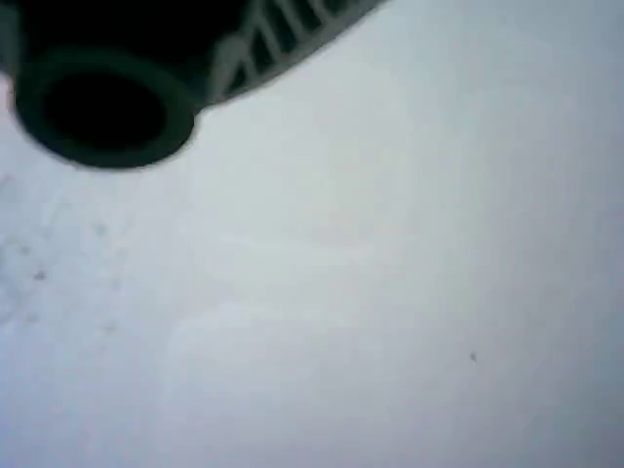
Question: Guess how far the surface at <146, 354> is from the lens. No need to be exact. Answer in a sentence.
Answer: The depth of the surface at <146, 354> is 27 cm.

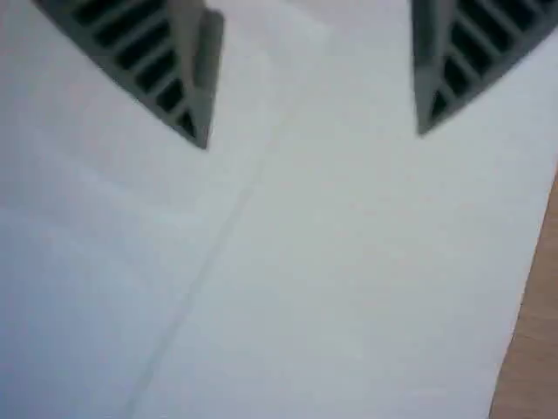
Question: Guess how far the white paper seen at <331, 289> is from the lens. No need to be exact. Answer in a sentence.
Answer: The depth of the white paper seen at <331, 289> is 22 cm.

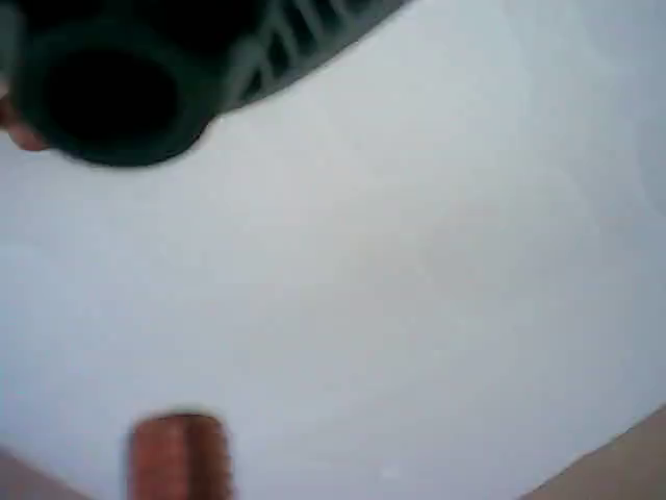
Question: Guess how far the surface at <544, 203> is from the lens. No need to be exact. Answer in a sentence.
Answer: The depth of the surface at <544, 203> is 19 cm.

